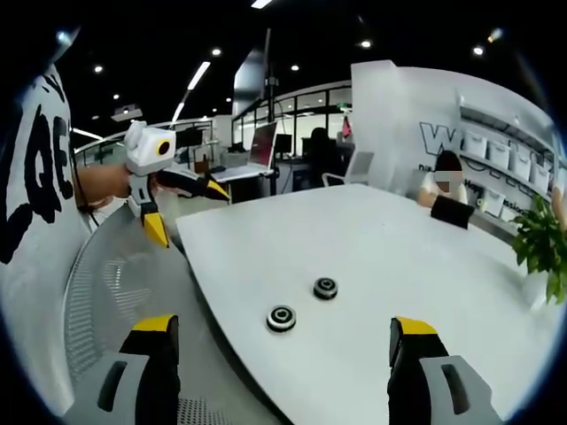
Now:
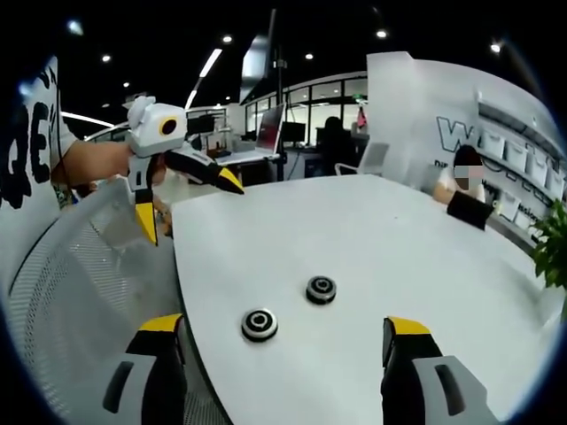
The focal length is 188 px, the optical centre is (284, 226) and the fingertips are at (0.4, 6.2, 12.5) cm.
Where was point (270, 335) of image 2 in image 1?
[290, 326]
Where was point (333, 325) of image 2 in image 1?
[340, 319]
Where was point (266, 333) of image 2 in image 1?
[287, 324]
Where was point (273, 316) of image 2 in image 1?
[292, 311]
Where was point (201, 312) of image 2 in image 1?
[227, 311]
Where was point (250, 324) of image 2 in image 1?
[274, 318]
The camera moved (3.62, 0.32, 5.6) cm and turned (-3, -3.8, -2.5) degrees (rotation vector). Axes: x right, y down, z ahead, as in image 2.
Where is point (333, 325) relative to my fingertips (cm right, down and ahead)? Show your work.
Match in image 1: (340, 319)
Lens distortion: significant, but it mostly cancels in the depth
Corrected for the turn = (340, 319) rotated by (3, 3.8, 2.5) degrees = (348, 311)
Disparity in x = 348 - 333 = 15 px
Pixels from centre = 348 - 284 = 64 px
Depth = (focal length * move right - pixels from centre * move ahead) / disparity = (188 * 3.62 - 64 * 5.6) / 15 = (680.56 - 358.4) / 15 = 322.16 / 15 = 21.5 cm
Right of the camera: about 6.3 cm
Down from the camera: about 12.8 cm
From the fingertips = (right, down, depth) - fingertips = (6.3, 12.8, 21.5) - (0.4, 6.2, 12.5) = (5.9, 6.6, 9.0) cm
Between the fingers? no
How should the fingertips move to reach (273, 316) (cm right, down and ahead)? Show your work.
Match in image 1: (292, 311)
Lens distortion: small
Corrected for the turn = (292, 311) rotated by (3, 3.8, 2.5) degrees = (301, 300)
Disparity in x = 301 - 273 = 28 px
Pixels from centre = 301 - 284 = 17 px
Depth = (focal length * move right - pixels from centre * move ahead) / disparity = (188 * 3.62 - 17 * 5.6) / 28 = (680.56 - 95.2) / 28 = 585.36 / 28 = 20.9 cm
Right of the camera: about -1.4 cm
Down from the camera: about 10.9 cm
From the fingertips = (right, down, depth) - fingertips = (-1.4, 10.9, 20.9) - (0.4, 6.2, 12.5) = (-1.8, 4.7, 8.4) cm
Between the fingers? no
